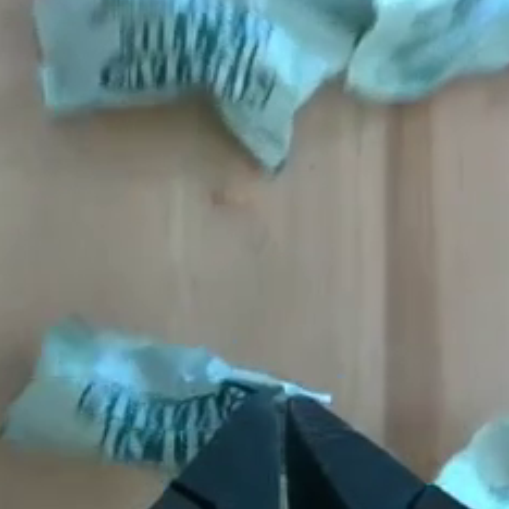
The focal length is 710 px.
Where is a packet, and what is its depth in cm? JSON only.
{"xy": [157, 35], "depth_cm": 12.2}
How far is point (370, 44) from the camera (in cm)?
13.3
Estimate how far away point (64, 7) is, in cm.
12.7
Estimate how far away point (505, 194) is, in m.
0.15
